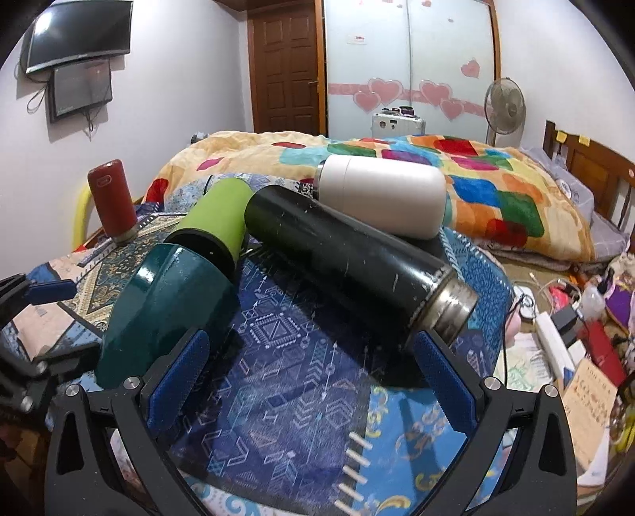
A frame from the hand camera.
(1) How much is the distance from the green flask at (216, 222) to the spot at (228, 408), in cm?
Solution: roughly 13.4 centimetres
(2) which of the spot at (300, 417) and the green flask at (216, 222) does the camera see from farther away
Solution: the green flask at (216, 222)
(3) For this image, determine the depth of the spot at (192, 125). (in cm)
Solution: roughly 157.4 centimetres
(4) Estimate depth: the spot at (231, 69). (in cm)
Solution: roughly 186.7 centimetres
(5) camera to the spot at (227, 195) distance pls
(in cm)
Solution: roughly 23.7 centimetres
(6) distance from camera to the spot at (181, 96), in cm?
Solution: roughly 135.5 centimetres
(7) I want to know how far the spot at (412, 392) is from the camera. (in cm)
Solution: roughly 12.0 centimetres
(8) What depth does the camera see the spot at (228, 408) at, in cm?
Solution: roughly 11.4 centimetres
